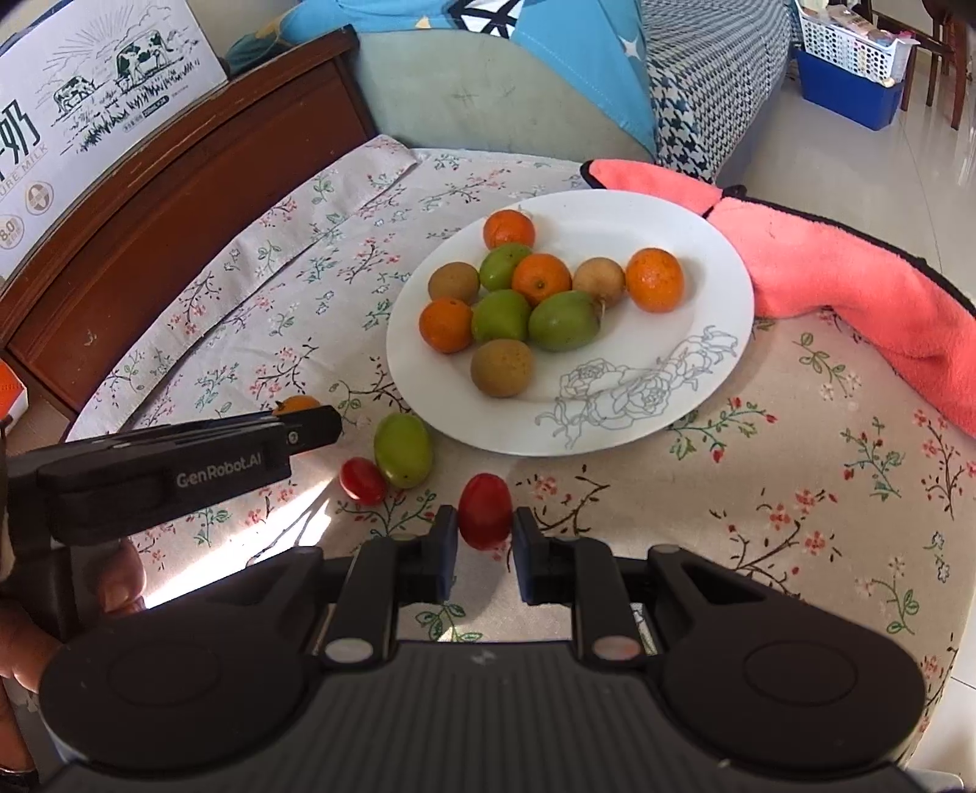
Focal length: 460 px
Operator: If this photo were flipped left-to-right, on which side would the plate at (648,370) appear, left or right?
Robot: Left
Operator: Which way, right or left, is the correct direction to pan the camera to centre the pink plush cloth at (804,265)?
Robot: Right
